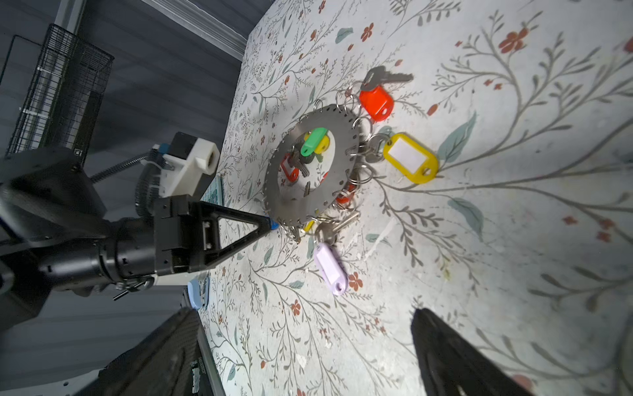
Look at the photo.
In the picture, would the grey disc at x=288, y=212 be moved right or left to get to the yellow tag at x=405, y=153?
=> right
Taking the yellow tag as the reference, is the grey disc farther or closer from the camera's point of view?
=> farther
